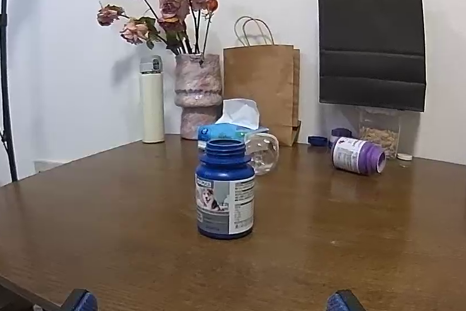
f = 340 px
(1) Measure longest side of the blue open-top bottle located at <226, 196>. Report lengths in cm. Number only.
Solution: 10.5
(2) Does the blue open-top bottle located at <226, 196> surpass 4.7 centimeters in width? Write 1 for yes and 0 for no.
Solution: 1
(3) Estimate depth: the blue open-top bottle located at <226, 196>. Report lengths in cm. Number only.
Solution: 34.4
